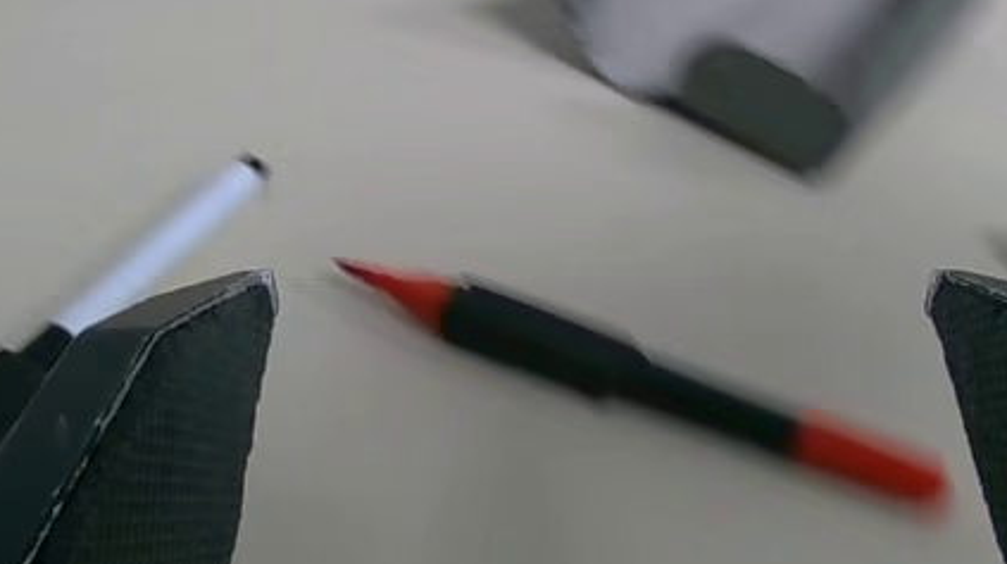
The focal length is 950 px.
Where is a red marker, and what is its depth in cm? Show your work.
Location: (482, 320)
Edge pixels: (341, 267), (943, 494)
Apparent size = sqrt((943 - 341)**2 + (494 - 267)**2) = 643 px
True size ~ 14.0 cm
Depth = focal length * true size / apparent size = 950 * 14.0 / 643 = 20.7 cm
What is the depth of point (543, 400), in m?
0.20
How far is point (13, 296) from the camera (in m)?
0.20
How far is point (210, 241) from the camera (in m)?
0.23
